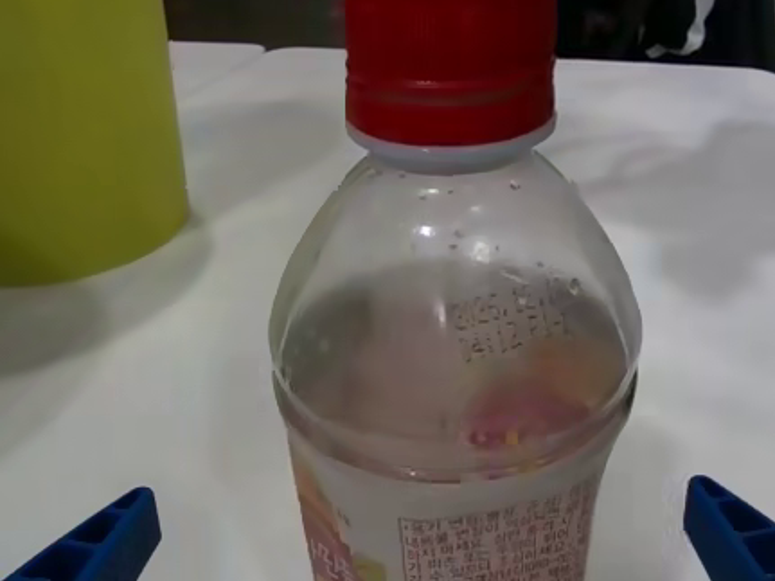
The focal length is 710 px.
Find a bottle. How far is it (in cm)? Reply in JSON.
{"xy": [450, 409], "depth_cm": 10.5}
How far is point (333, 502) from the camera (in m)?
0.123
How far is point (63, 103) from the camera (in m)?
0.381
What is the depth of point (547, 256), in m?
0.107
